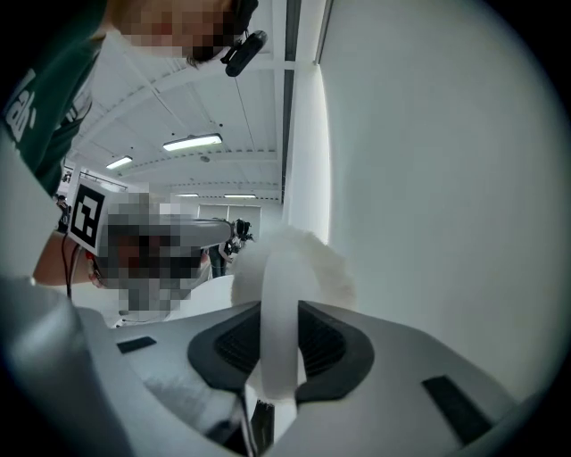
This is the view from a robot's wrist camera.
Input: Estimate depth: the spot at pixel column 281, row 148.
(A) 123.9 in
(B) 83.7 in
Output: B
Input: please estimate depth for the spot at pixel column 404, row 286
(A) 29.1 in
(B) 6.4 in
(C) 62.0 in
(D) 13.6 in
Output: B
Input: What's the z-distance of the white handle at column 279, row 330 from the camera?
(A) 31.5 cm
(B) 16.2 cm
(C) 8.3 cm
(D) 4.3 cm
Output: C
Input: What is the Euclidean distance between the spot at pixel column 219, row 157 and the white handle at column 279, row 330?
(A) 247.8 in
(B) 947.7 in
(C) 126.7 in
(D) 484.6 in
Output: C
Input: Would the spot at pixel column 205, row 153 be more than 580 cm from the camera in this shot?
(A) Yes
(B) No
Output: B
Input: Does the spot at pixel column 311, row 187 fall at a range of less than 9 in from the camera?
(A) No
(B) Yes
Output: A
